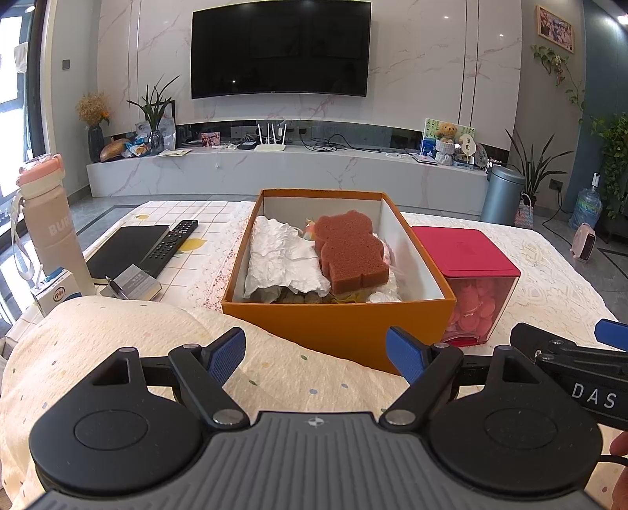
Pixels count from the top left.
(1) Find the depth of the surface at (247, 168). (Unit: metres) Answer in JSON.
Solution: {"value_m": 1.86}
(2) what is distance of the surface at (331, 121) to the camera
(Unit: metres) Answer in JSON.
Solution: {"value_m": 1.89}
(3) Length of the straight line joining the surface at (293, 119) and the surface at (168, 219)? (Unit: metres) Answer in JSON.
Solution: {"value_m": 1.56}
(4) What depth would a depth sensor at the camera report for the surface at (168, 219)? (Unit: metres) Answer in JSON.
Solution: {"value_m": 0.65}
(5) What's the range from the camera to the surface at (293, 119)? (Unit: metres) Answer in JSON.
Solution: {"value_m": 1.89}
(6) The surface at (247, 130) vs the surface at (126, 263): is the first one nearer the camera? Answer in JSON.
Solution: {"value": false}
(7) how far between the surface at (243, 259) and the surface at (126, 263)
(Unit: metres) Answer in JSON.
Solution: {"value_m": 0.30}
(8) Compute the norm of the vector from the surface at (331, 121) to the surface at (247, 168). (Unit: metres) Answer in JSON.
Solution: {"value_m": 0.67}
